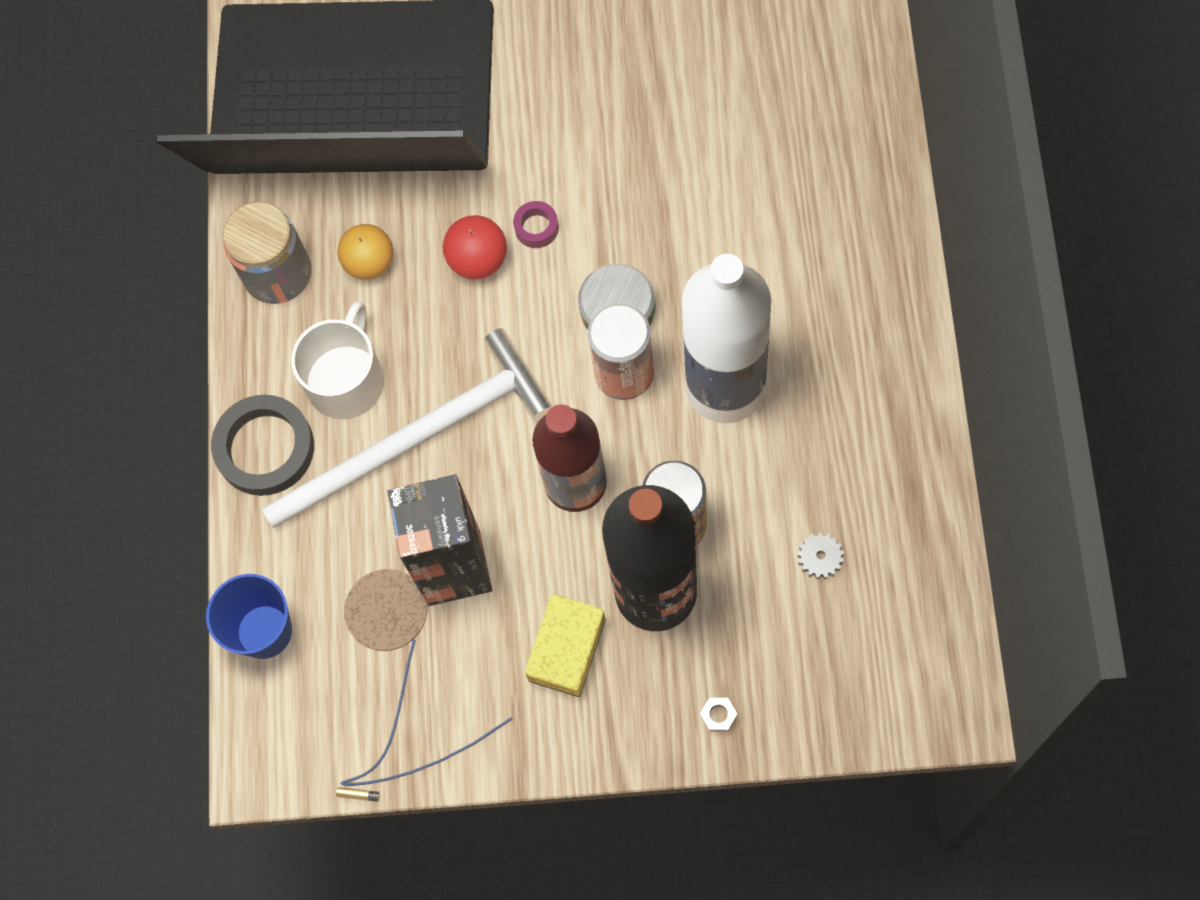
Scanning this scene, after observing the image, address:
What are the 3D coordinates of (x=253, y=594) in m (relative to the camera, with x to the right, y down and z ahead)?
(-0.366, 0.153, 1.994)

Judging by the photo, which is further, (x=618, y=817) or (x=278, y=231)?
(x=618, y=817)

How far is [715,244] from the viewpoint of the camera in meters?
2.134

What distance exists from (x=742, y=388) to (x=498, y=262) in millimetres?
326

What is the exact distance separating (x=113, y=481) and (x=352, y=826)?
25.08 inches

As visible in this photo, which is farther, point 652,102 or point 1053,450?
point 652,102

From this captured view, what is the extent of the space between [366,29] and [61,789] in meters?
1.168

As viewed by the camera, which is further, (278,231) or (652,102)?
(652,102)

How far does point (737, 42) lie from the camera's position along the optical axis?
221.7 cm

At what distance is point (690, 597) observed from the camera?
1.939m

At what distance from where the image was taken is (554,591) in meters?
2.013

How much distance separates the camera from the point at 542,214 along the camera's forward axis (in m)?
2.153

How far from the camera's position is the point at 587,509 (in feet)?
6.695

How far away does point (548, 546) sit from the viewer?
2030 millimetres

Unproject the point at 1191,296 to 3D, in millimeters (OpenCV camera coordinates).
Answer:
(878, -228, 2800)

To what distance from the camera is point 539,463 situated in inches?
76.05

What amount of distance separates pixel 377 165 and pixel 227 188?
0.186 metres
